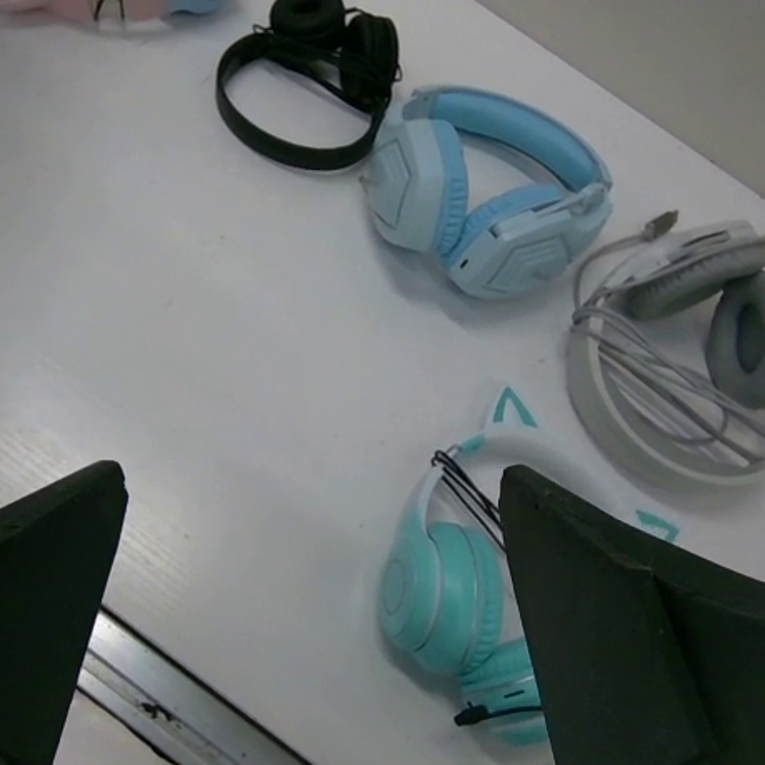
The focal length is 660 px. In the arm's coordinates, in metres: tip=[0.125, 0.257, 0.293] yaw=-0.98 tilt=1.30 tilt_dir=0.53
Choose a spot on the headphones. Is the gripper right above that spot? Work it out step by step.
Headphones: at (499, 250)
Going straight down, the gripper lands at: (241, 611)
Error right in the picture ~ 0.163 m
Error up in the picture ~ 0.241 m
Picture right, in the arm's axes = (cos(yaw), sin(yaw)) = (cos(-0.98), sin(-0.98)) = (0.557, -0.830)
Picture up, in the arm's axes = (-sin(yaw), cos(yaw)) = (0.830, 0.557)
Move = error right * picture right + error up * picture up = 0.163 * (0.557, -0.830) + 0.241 * (0.830, 0.557) = (0.291, -0.001) m
Target = tip + move = (0.125, 0.257) + (0.291, -0.001) = (0.416, 0.256) m
Length of the move = sqrt(0.291**2 + (-0.001)**2) = 0.291 m
Lined up (within 0.02 m)? 0.291 >= 0.02, so no
